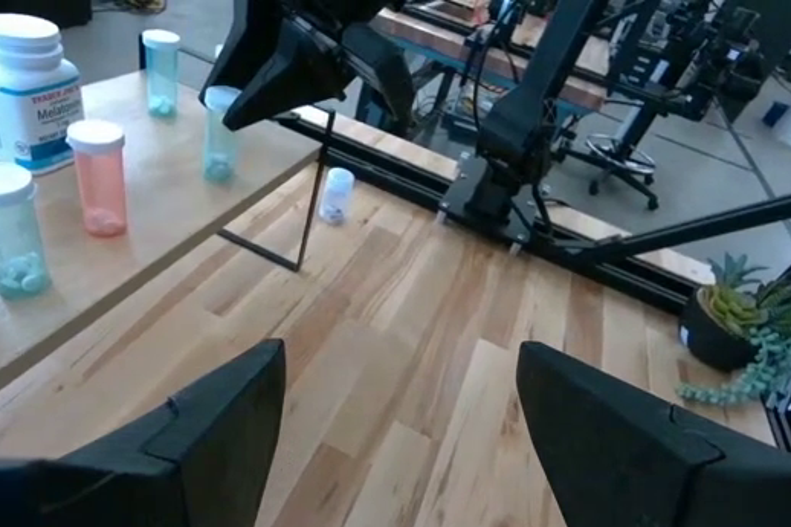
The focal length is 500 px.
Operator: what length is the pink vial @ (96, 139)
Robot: 6.4 centimeters.
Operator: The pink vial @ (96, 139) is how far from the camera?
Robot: 24.9 centimeters.
